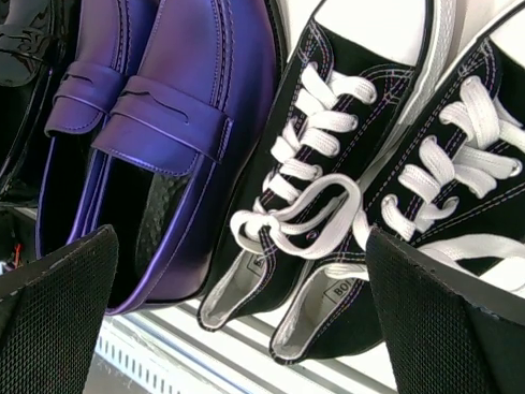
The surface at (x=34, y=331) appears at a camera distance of 3.5 in.
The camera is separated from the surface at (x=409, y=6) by 8.5 in.
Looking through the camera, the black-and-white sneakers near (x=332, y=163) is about 9.1 in away.
